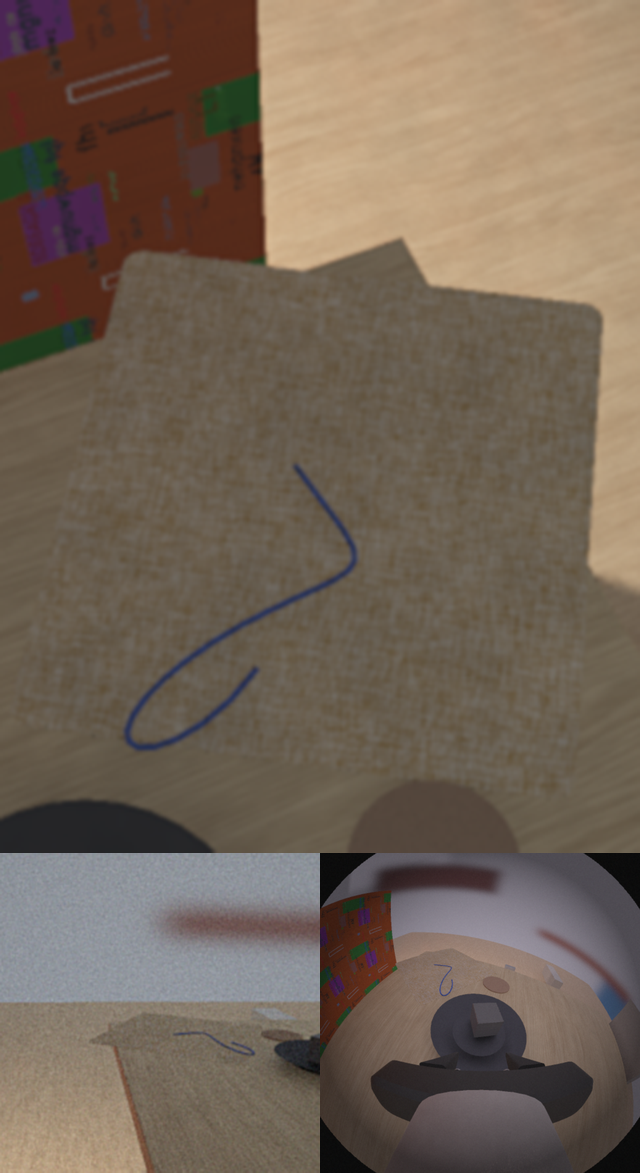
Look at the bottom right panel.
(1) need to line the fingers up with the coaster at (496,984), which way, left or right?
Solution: Right
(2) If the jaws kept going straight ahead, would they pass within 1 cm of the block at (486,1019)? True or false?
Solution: False
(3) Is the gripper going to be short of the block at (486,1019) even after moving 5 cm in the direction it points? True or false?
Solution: True
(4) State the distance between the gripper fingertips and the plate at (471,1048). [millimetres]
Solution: 101 mm
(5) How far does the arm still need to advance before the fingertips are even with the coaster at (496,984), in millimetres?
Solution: 281 mm
